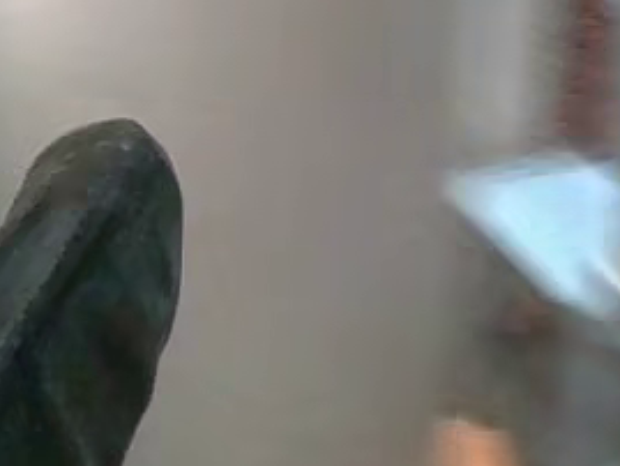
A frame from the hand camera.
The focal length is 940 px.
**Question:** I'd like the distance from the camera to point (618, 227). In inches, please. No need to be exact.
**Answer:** It's about 31 inches away.

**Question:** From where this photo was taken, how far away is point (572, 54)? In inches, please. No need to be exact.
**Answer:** About 41 inches.

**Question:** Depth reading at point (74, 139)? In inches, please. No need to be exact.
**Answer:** It's roughly 4 inches from the lens.

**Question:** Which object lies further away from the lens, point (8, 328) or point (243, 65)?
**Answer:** I'd go with point (243, 65).

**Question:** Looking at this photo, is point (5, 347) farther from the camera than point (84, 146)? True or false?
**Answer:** false

